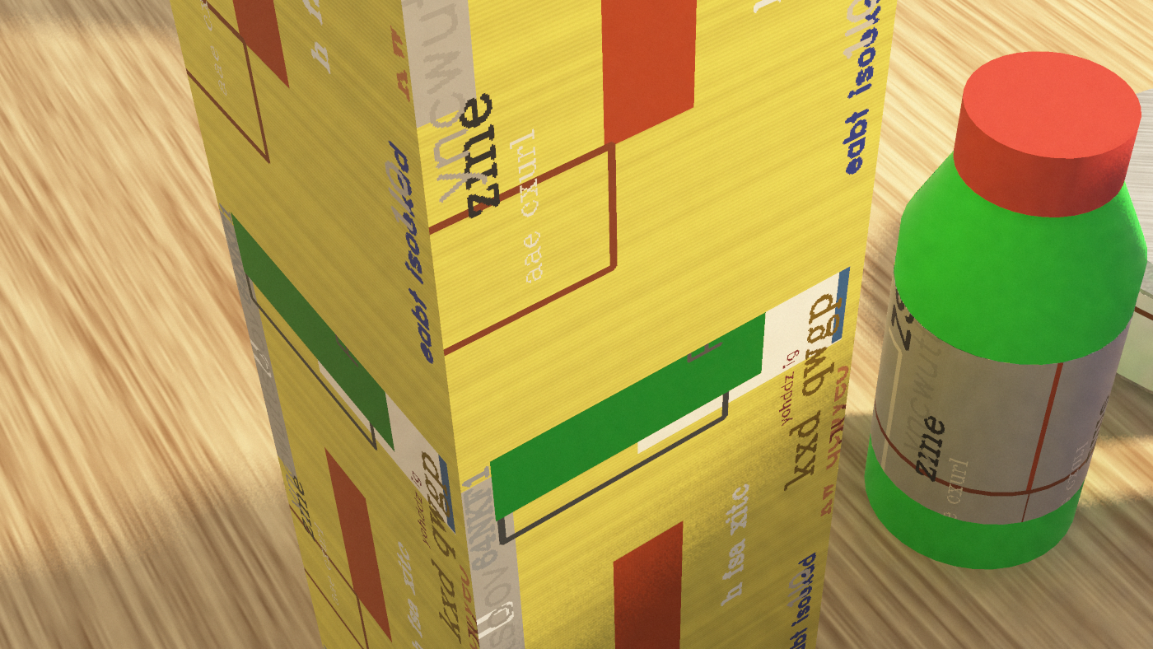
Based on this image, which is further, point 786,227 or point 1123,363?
point 1123,363

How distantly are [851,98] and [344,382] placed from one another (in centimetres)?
7.9

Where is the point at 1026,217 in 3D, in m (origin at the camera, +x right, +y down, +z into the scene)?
(0.078, -0.019, 0.290)

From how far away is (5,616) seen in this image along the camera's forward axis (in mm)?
345

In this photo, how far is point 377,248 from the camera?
195 millimetres

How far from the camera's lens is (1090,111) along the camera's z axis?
0.288 m

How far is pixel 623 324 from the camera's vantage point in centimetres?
20.9

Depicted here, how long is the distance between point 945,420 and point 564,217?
0.152m

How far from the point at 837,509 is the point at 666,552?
0.118 meters

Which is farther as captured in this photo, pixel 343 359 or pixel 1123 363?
pixel 1123 363

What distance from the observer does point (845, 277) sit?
0.233m

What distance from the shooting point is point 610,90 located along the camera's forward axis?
0.598 ft

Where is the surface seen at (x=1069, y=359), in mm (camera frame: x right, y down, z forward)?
(89, 6, 304)

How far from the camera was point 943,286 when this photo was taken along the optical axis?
30.2 centimetres

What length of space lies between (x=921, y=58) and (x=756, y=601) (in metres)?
0.239

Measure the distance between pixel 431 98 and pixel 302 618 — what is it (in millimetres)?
198

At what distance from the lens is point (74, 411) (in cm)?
38.5

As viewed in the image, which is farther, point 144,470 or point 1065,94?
point 144,470

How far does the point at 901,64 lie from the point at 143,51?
0.215 metres

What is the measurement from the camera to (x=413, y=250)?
0.608 feet

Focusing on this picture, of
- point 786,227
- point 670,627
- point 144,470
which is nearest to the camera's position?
point 786,227

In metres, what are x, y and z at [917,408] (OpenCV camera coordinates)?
(0.066, 0.016, 0.324)

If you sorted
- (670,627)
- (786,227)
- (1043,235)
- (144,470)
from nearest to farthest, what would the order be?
(786,227) < (670,627) < (1043,235) < (144,470)
